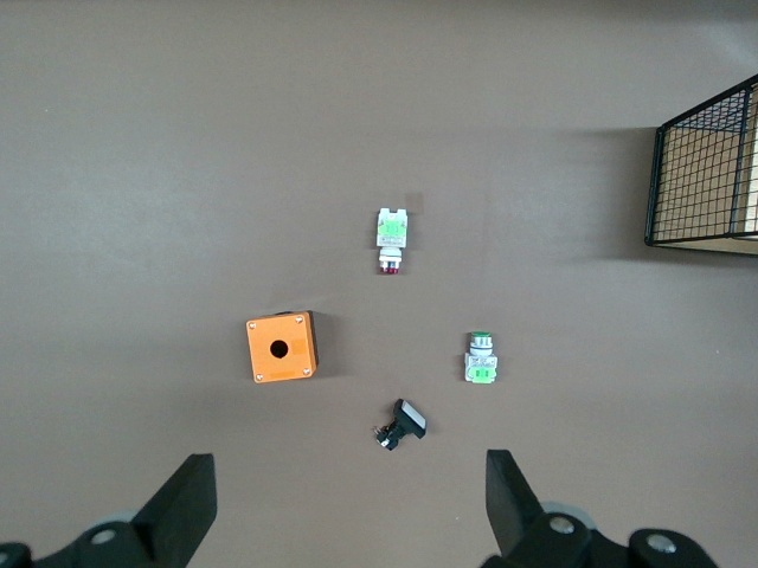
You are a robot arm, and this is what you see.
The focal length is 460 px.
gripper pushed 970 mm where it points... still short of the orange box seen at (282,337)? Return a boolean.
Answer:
false
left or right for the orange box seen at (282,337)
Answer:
left
